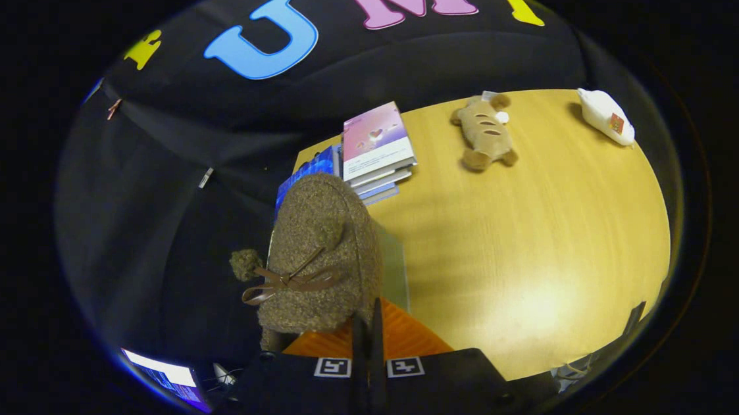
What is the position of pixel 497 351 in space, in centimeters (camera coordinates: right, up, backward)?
(22.0, -27.8, -23.6)

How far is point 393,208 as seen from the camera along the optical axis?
0.487 m

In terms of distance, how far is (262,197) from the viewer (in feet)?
3.260

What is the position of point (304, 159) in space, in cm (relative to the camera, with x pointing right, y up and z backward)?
(-25.7, 21.9, -80.9)

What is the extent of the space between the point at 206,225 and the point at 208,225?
1.4 centimetres

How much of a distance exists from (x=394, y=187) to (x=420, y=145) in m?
0.168

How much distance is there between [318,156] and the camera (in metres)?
0.605

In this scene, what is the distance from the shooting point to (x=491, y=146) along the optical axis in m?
0.368

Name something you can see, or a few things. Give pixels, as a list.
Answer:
- fuzzy brown shoe (318, 260)

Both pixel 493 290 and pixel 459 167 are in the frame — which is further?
pixel 459 167

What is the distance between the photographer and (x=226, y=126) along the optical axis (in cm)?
68.9

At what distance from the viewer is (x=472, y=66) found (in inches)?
18.30

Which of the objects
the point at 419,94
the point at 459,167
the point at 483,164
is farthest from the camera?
the point at 419,94

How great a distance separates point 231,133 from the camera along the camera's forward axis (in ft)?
2.430

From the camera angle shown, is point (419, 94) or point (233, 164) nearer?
point (419, 94)

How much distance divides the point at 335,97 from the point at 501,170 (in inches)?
22.01

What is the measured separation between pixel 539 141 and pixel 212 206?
3.980 ft

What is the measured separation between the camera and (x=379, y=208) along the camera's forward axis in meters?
0.506
